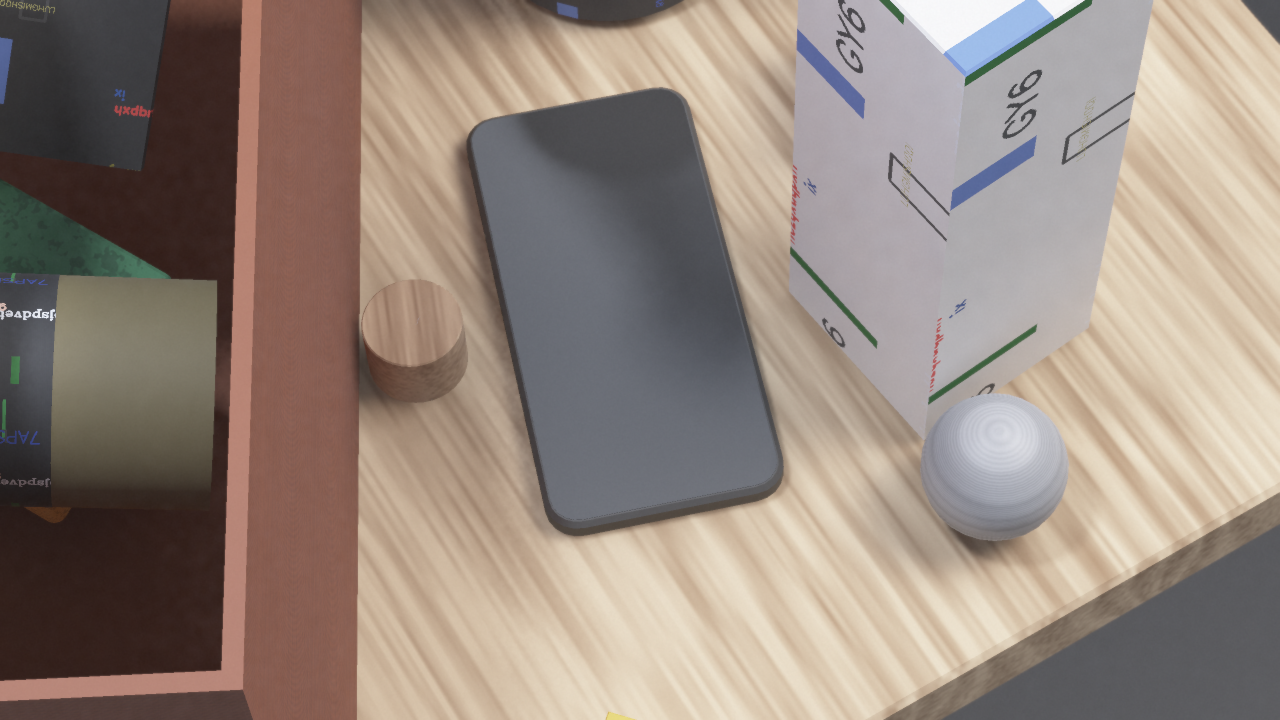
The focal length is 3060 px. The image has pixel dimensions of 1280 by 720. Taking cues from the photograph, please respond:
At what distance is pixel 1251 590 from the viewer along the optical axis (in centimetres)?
169.0

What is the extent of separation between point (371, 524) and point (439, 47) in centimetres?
17.4

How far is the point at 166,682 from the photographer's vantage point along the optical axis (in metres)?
0.642

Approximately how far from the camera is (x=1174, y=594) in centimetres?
169.0

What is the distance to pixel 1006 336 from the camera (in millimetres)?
895

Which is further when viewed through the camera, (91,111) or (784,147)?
(784,147)

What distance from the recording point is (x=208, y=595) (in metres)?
0.893

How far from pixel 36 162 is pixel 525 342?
0.173 m

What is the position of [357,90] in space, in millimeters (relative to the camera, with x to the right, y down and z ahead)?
(-90, -86, 971)

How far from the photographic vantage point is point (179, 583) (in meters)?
0.895

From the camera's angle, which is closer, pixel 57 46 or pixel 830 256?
pixel 57 46

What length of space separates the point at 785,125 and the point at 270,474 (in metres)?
0.317

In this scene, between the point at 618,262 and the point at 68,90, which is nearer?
the point at 68,90

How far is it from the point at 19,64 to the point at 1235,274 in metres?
0.375

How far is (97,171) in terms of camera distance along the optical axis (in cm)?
96.8

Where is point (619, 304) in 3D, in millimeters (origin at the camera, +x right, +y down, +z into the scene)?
(-6, -17, 933)

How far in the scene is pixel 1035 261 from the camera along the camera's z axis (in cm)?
86.7
